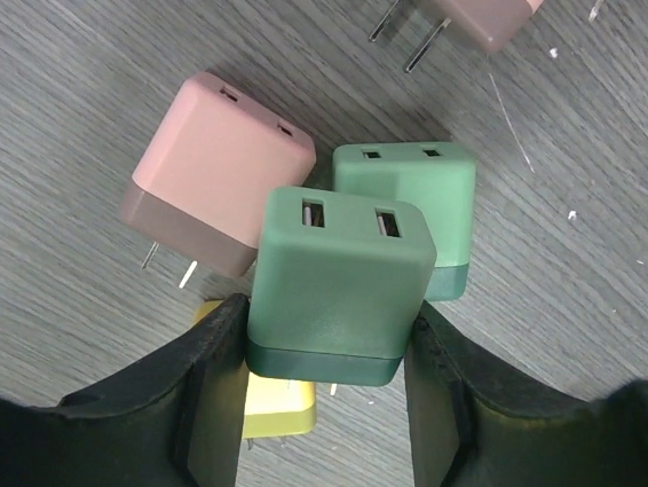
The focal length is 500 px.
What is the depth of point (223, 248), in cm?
14.0
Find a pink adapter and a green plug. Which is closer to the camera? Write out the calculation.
Pink adapter: pixel (229, 152), depth ≈ 13.0 cm
Green plug: pixel (347, 251), depth ≈ 10.6 cm
Depths: 10.6 < 13.0
Closer: green plug
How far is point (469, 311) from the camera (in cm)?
18.8
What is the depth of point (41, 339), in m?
0.184
